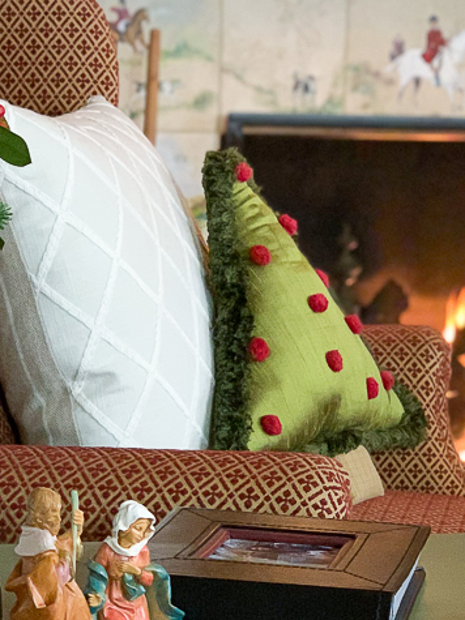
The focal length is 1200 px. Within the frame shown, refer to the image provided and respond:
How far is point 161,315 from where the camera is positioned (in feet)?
4.38

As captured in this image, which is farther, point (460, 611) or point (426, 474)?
point (426, 474)

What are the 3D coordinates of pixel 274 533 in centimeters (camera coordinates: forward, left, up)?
(91, -3, -17)

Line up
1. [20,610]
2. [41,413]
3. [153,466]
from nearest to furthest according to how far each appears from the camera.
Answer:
[20,610] < [153,466] < [41,413]

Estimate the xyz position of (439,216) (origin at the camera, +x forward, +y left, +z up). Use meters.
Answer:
(2.64, -0.46, 0.21)

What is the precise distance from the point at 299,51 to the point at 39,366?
1447 millimetres

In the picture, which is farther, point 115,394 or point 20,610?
point 115,394

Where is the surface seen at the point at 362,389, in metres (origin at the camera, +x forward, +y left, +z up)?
(1.48, -0.16, -0.10)

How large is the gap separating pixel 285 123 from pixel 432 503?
118cm

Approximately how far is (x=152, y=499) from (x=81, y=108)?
0.70 metres

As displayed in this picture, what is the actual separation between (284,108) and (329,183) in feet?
0.61

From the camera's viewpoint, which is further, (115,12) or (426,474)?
(115,12)

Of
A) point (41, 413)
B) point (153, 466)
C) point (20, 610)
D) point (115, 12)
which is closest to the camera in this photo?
point (20, 610)

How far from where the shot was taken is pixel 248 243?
1.47 meters

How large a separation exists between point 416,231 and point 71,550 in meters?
2.03

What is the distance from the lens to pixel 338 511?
105cm

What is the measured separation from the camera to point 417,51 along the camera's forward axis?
255 cm

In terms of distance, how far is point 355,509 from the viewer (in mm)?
1513

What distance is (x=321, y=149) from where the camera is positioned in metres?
2.58

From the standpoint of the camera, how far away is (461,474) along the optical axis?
1.71 meters

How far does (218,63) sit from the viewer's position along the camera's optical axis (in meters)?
2.52

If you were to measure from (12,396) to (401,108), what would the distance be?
59.0 inches

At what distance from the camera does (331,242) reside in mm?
2627
